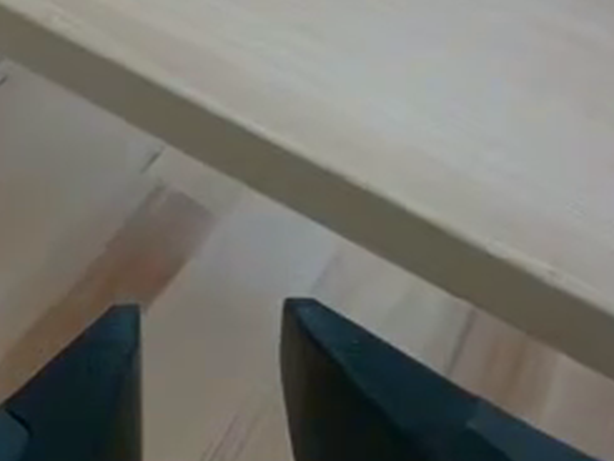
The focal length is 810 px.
The spot at pixel (394, 369) sits 3 inches from the camera.
The distance between the camera and the spot at pixel (362, 129) comes out to 6 inches.
The spot at pixel (204, 347) has a depth from the camera of 11 inches.
The picture puts the spot at pixel (319, 359) at a depth of 4 inches.
Measured point to point, the spot at pixel (362, 129) and the spot at pixel (597, 131) are 2 inches apart.
